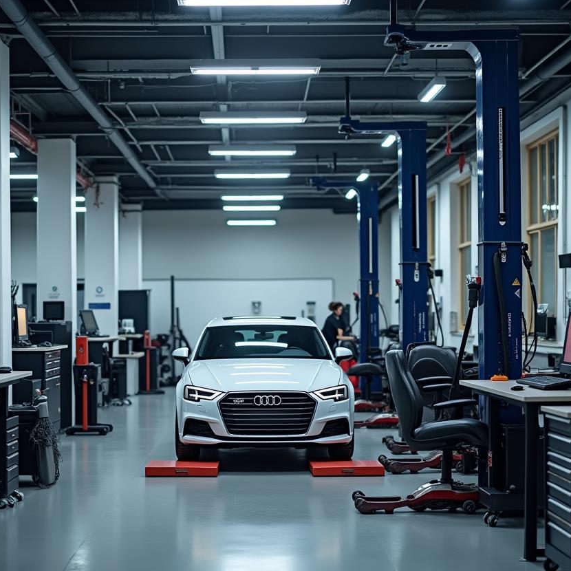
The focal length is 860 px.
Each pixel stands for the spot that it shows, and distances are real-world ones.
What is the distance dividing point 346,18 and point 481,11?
50.2 inches

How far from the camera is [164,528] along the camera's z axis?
510 centimetres

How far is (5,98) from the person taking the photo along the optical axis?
8340mm

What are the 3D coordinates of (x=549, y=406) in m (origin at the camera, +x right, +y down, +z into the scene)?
(1.28, 0.59, 4.20)

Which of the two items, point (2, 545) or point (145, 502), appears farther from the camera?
point (145, 502)

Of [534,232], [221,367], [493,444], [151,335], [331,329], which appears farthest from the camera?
[151,335]

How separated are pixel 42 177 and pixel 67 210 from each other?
64 cm

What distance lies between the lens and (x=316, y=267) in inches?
787

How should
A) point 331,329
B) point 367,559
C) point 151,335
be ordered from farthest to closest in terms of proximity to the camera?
point 151,335, point 331,329, point 367,559

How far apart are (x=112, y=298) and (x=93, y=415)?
5.67 m

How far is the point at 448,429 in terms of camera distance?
5425 mm

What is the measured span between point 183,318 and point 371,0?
40.3 ft

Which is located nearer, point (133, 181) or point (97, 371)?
point (97, 371)

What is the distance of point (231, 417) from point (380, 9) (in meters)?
4.08

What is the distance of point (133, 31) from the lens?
878 cm

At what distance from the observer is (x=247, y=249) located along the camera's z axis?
20.0m

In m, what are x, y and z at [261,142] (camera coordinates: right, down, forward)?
(-0.38, -2.24, 13.56)

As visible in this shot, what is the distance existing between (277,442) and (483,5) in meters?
4.55

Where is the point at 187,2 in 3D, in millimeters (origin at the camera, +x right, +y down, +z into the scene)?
(-760, -2192, 6705)

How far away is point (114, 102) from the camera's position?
1085 centimetres

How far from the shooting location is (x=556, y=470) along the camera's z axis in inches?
160

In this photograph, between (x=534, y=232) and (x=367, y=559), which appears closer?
(x=367, y=559)

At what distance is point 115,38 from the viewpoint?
920 cm
